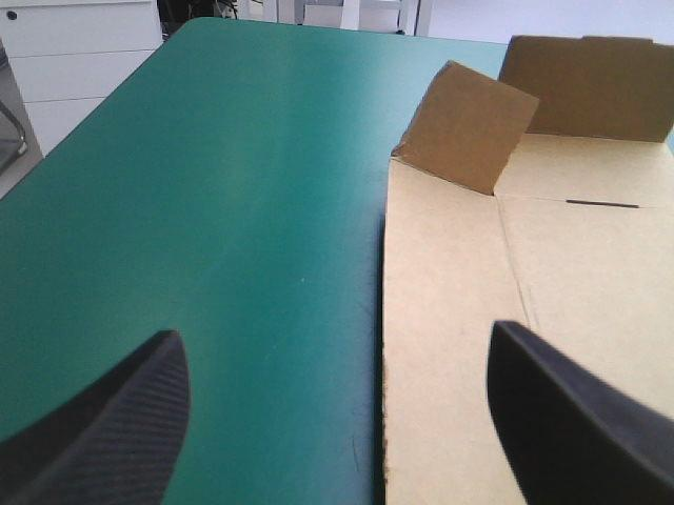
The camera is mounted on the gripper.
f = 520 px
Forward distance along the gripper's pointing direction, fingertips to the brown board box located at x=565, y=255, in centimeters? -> About 24.6 centimeters.
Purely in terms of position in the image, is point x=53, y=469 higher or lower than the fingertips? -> In the image, point x=53, y=469 appears lower than the fingertips.
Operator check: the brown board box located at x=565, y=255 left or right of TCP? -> Right, as far as I can tell.
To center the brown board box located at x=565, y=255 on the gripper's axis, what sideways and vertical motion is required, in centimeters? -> Move the gripper 16.9 centimeters to the right and 8.3 centimeters down.
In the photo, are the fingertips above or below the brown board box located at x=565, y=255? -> The fingertips appear below the brown board box located at x=565, y=255 in the photo.
